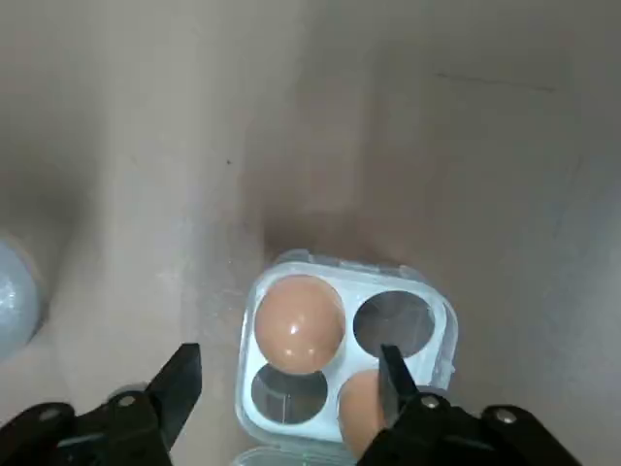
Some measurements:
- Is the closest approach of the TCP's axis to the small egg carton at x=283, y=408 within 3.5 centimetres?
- No.
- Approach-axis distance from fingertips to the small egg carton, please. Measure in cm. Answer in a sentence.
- That'd be 4.9 centimetres.
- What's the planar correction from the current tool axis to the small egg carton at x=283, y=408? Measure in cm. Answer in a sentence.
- Move the gripper 0.9 centimetres left and 5.2 centimetres down.
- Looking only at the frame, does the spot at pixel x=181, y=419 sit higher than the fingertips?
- No.
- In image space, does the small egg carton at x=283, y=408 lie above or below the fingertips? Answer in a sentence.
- The small egg carton at x=283, y=408 appears below the fingertips in the image.
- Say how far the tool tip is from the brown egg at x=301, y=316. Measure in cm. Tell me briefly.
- 2.0 centimetres, roughly.
